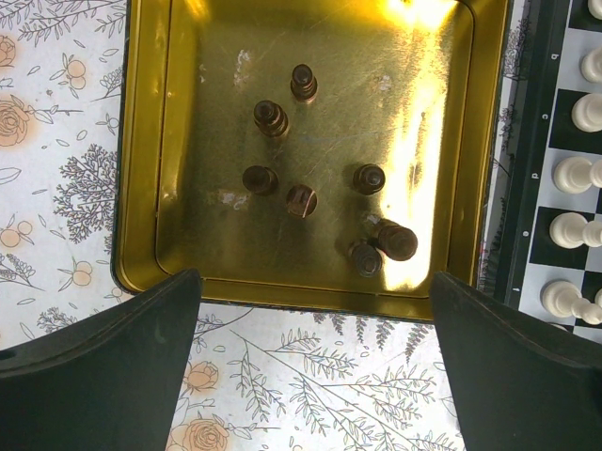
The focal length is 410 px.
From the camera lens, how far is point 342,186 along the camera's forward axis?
0.228 metres

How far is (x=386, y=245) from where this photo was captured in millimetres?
183

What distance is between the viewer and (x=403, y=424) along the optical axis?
240 millimetres

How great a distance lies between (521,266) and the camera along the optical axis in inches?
8.38

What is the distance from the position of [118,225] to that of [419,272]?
0.158 meters

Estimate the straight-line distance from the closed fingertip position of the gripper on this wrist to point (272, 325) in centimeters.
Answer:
10.1

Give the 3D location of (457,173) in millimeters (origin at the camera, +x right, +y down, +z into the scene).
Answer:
(88, -29, 221)

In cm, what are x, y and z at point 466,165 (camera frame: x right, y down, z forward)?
(8.7, -3.1, 20.9)

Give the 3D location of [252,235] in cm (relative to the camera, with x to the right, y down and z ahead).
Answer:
(-2.7, 0.6, 23.2)

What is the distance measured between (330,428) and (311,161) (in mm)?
161

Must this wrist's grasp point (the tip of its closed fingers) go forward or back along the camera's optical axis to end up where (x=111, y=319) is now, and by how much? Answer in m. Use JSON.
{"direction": "back", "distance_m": 0.052}

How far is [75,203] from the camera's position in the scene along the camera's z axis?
24.1 centimetres

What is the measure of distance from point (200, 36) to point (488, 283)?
0.699 feet

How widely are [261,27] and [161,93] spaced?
66 mm

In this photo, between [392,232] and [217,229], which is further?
[217,229]

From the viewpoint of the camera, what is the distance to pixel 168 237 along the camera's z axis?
0.232 metres

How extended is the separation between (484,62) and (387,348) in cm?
16.5

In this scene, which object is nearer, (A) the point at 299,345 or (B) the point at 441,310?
(B) the point at 441,310

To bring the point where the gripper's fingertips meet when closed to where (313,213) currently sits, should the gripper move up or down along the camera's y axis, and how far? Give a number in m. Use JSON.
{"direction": "up", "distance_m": 0.027}

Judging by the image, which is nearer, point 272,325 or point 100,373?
point 100,373

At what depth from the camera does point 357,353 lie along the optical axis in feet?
0.781

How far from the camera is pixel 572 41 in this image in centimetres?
20.5

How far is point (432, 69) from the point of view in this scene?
0.728ft

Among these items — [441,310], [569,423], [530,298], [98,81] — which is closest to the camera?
[569,423]

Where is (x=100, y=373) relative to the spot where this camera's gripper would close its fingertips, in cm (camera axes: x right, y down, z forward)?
(-4.6, 0.9, -6.6)

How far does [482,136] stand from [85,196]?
0.722 feet

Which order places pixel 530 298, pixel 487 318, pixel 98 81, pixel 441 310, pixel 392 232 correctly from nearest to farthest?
pixel 487 318, pixel 441 310, pixel 392 232, pixel 530 298, pixel 98 81
